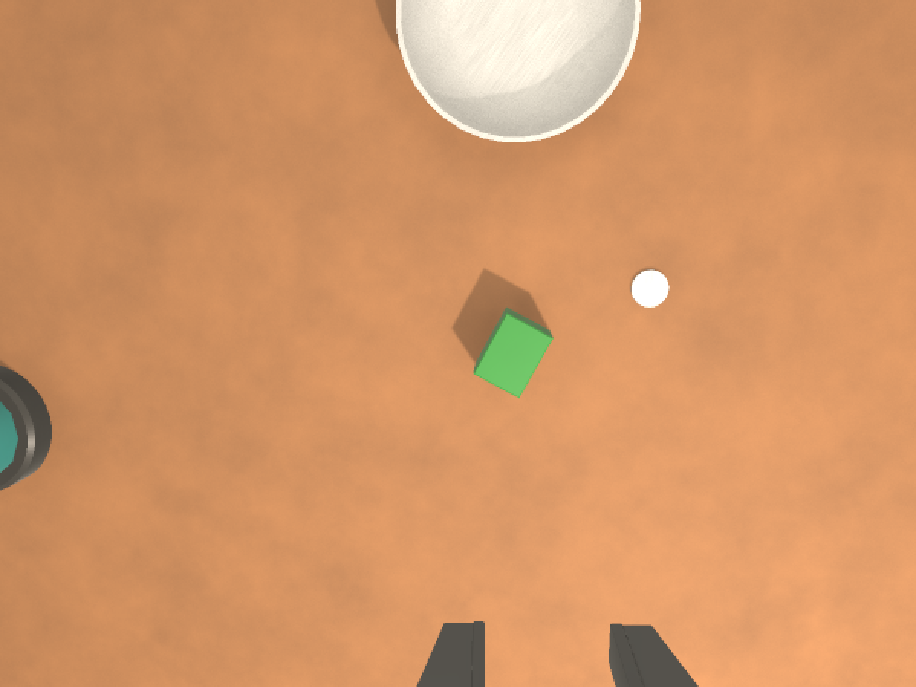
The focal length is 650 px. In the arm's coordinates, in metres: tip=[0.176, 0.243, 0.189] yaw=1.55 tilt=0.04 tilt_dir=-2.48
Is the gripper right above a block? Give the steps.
Block: at (513, 352)
Where the gripper would land: (515, 363)
Error right in the image ≈ -0.001 m
Error up in the image ≈ 0.007 m
Image right, in the arm's axes = (cos(yaw), sin(yaw)) = (cos(1.55), sin(1.55)) = (0.021, 1.000)
Image up, in the arm's axes = (-sin(yaw), cos(yaw)) = (-1.000, 0.021)
Move = error right · image right + error up · image up = -0.001 · (0.021, 1.000) + 0.007 · (-1.000, 0.021) = (-0.007, -0.001) m
Goal = tip + move = (0.176, 0.243) + (-0.007, -0.001) = (0.169, 0.242) m
Distance to move = √((-0.007)² + (-0.001)²) = 0.007 m
Lined up (within 0.02 m)? 0.007 < 0.02, so yes
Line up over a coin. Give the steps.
Coin: at (649, 288)
Where the gripper would land: (515, 363)
Error right in the image ≈ 0.087 m
Error up in the image ≈ 0.045 m
Image right, in the arm's axes = (cos(yaw), sin(yaw)) = (cos(1.55), sin(1.55)) = (0.021, 1.000)
Image up, in the arm's axes = (-sin(yaw), cos(yaw)) = (-1.000, 0.021)
Move = error right · image right + error up · image up = 0.087 · (0.021, 1.000) + 0.045 · (-1.000, 0.021) = (-0.043, 0.088) m
Goal = tip + move = (0.176, 0.243) + (-0.043, 0.088) = (0.133, 0.331) m
Distance to move = √((-0.043)² + 0.088²) = 0.098 m
Lined up before the move (within 0.02 m)? 0.098 ≥ 0.02, so no
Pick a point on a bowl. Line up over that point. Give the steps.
Bowl: at (517, 29)
Where the gripper would land: (515, 363)
Error right in the image ≈ -0.001 m
Error up in the image ≈ 0.201 m
Image right, in the arm's axes = (cos(yaw), sin(yaw)) = (cos(1.55), sin(1.55)) = (0.021, 1.000)
Image up, in the arm's axes = (-sin(yaw), cos(yaw)) = (-1.000, 0.021)
Move = error right · image right + error up · image up = -0.001 · (0.021, 1.000) + 0.201 · (-1.000, 0.021) = (-0.201, 0.003) m
Goal = tip + move = (0.176, 0.243) + (-0.201, 0.003) = (-0.025, 0.246) m
Distance to move = √((-0.201)² + 0.003²) = 0.201 m
Lined up before the move (within 0.02 m)? 0.201 ≥ 0.02, so no
